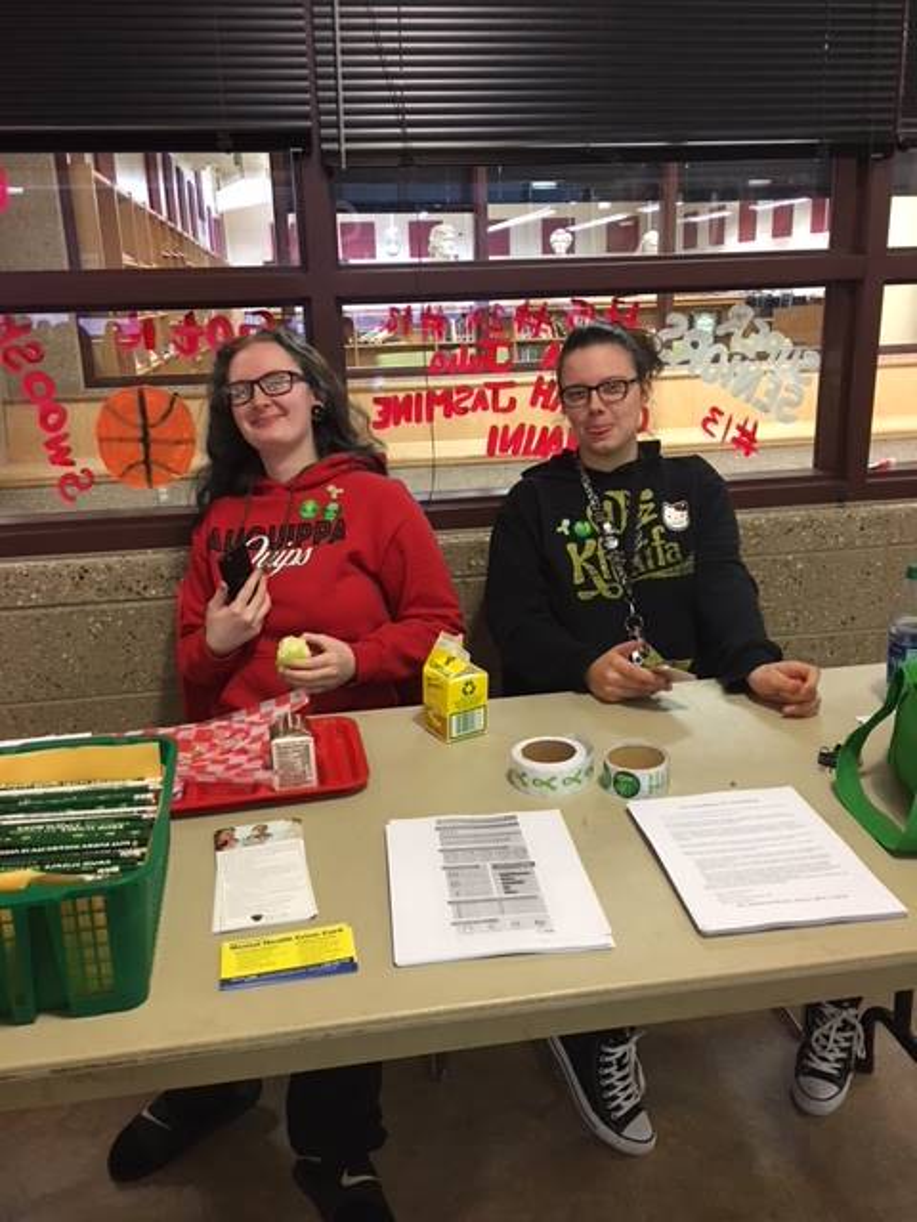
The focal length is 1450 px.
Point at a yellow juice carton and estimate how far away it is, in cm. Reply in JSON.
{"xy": [453, 692], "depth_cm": 171.0}
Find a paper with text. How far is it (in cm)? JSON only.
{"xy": [759, 862], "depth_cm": 145.1}
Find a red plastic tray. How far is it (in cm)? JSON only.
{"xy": [329, 766], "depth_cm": 167.0}
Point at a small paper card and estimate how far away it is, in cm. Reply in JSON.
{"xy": [287, 957], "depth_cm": 134.2}
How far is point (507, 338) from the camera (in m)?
2.381
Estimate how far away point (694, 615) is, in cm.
212.5
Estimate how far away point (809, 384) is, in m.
2.492
